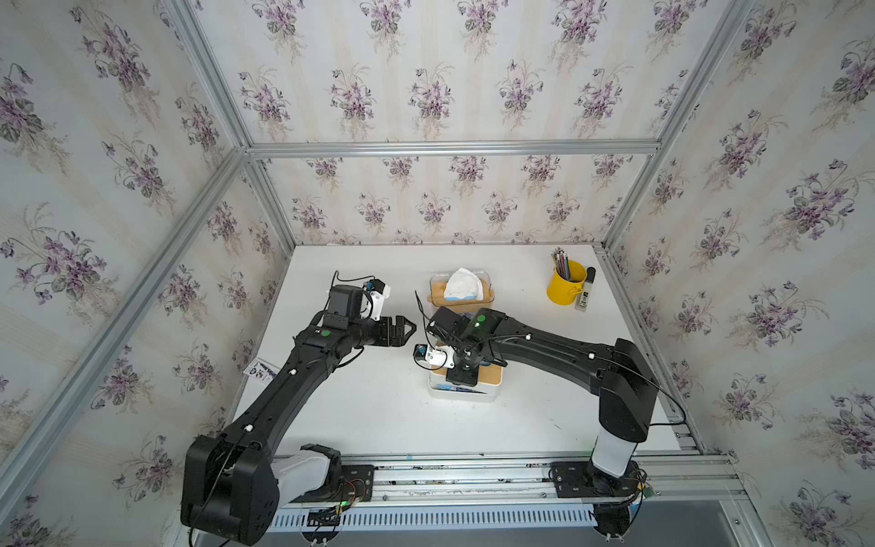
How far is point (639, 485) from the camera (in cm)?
74.3
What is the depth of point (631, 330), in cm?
102.1
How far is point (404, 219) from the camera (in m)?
1.196
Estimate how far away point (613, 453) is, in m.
0.583
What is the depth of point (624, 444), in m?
0.539
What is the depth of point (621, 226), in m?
1.189
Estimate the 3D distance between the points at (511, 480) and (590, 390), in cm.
40.2
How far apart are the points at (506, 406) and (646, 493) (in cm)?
33.6
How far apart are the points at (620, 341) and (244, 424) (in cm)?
53.0
